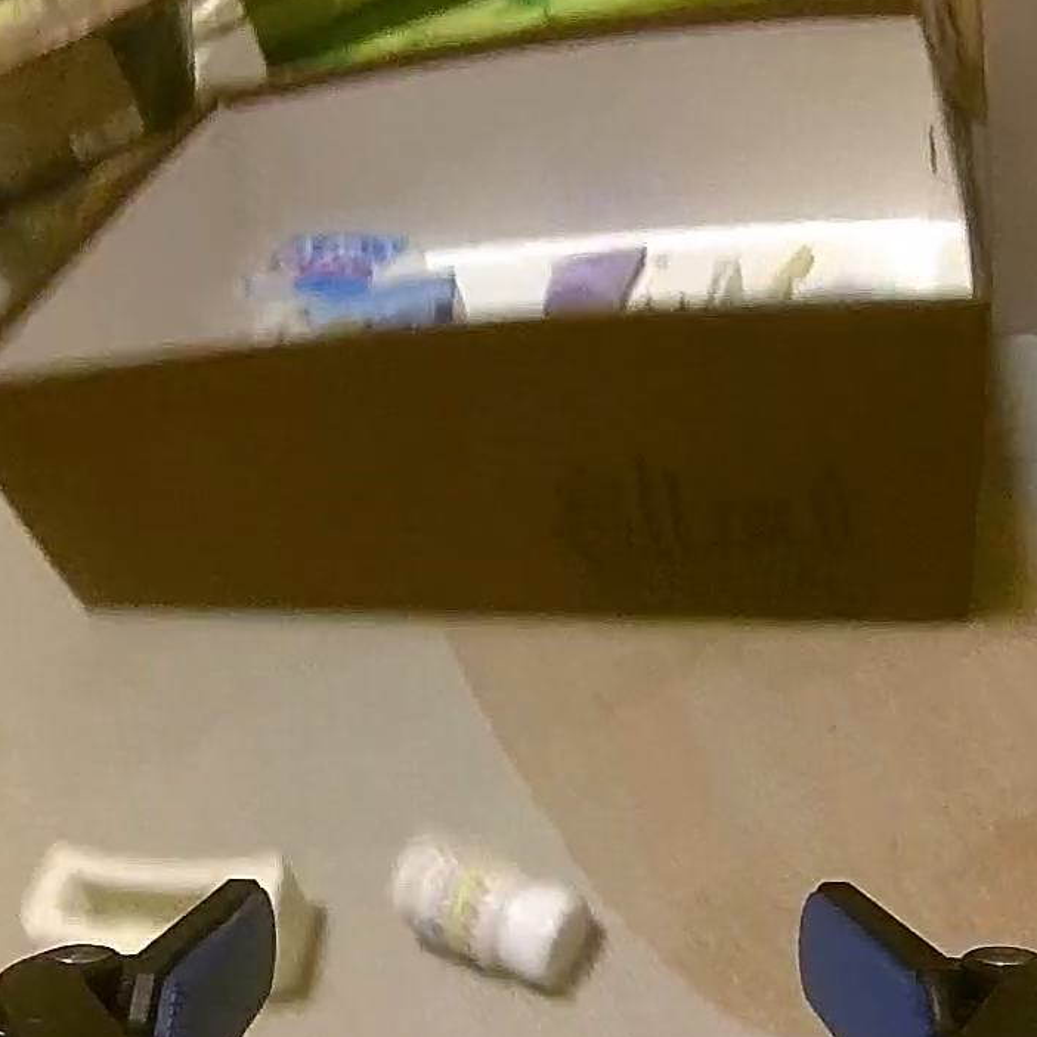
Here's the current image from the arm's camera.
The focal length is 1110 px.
Is the brown box at (791, 451) or the small white bottle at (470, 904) the larger object in real life?
Answer:
The brown box
Image-space vertical direction needed to move the brown box at (791, 451) onto the small white bottle: up or down?
Answer:
Down
Moving the small white bottle horizontally to reach the brown box at (791, 451): right or left?
Answer:
Right
